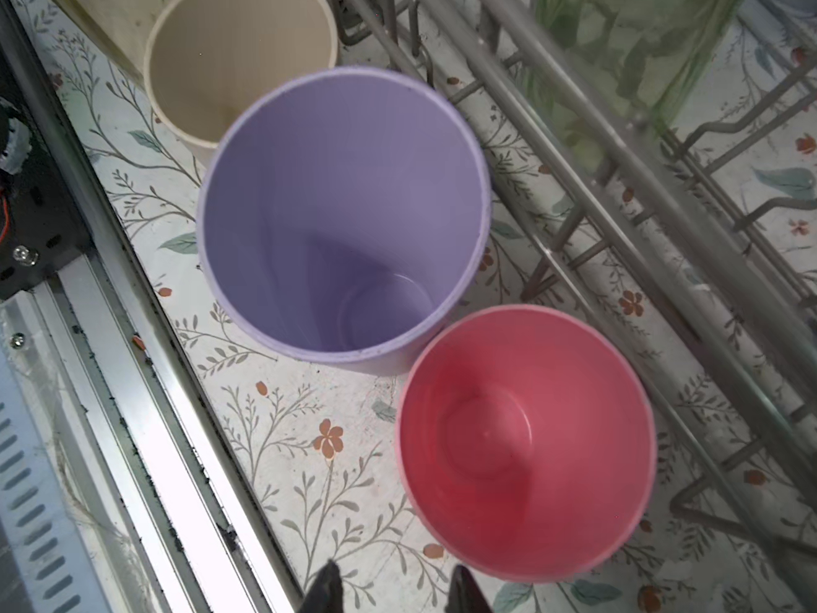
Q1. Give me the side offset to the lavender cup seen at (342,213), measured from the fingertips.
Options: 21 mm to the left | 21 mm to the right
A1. 21 mm to the left

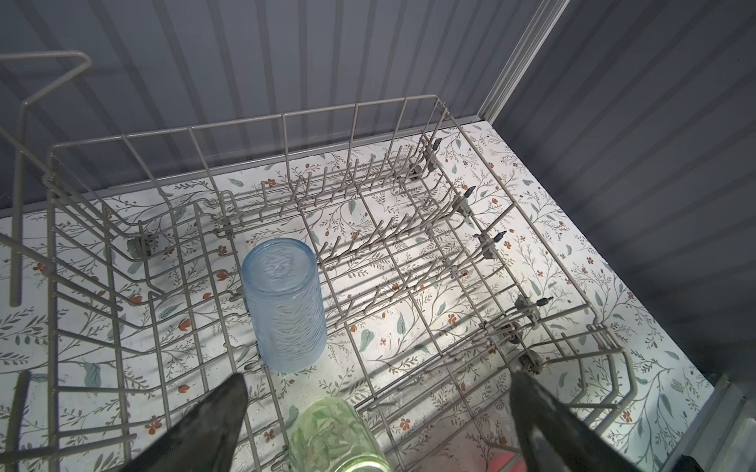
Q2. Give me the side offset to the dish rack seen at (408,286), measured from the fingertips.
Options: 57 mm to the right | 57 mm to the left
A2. 57 mm to the right

